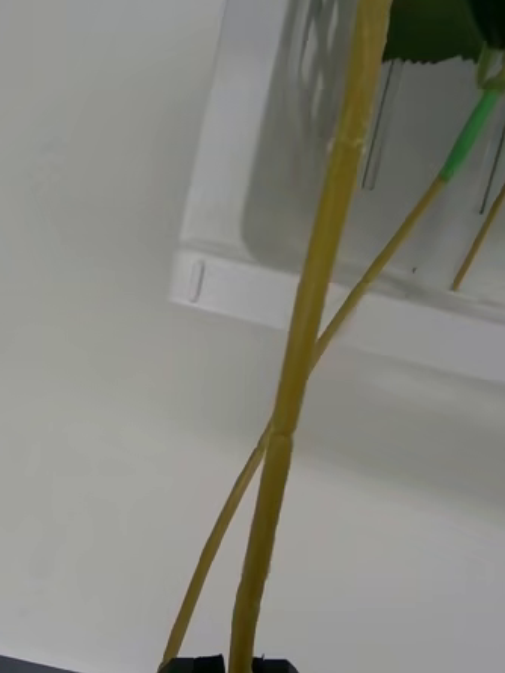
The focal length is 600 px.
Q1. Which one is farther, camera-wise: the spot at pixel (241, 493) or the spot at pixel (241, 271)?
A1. The spot at pixel (241, 493).

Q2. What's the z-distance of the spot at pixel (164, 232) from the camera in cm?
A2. 28.3 centimeters.

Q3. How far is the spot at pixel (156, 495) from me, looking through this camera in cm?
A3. 29.3 centimeters.

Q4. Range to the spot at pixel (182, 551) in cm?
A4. 29.4 centimeters.

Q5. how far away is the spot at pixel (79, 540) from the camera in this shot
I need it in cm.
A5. 29.9 centimeters.

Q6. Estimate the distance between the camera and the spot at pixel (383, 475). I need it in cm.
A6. 28.1 centimeters.

